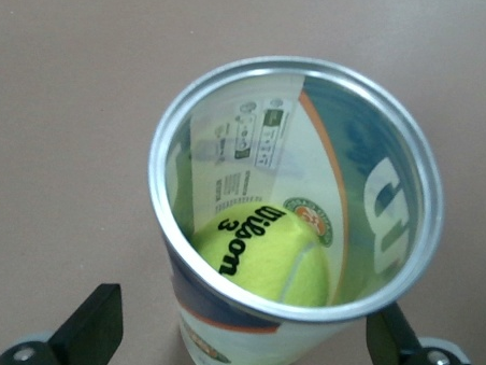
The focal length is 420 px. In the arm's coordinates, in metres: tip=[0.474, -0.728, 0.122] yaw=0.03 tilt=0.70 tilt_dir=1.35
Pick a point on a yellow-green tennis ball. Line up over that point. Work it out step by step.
Yellow-green tennis ball: at (266, 257)
Where the gripper would land: (244, 311)
Error right in the picture ≈ 0.007 m
Error up in the picture ≈ 0.018 m
Picture right, in the arm's axes = (cos(yaw), sin(yaw)) = (cos(0.03), sin(0.03)) = (1.000, 0.030)
Picture up, in the arm's axes = (-sin(yaw), cos(yaw)) = (-0.030, 1.000)
Move = error right × picture right + error up × picture up = 0.007 × (1.000, 0.030) + 0.018 × (-0.030, 1.000) = (0.006, 0.018) m
Goal = tip + move = (0.474, -0.728) + (0.006, 0.018) = (0.480, -0.710) m
Length of the move = √(0.006² + 0.018²) = 0.019 m
Lined up already (within 0.02 m)? 0.019 < 0.02, so yes
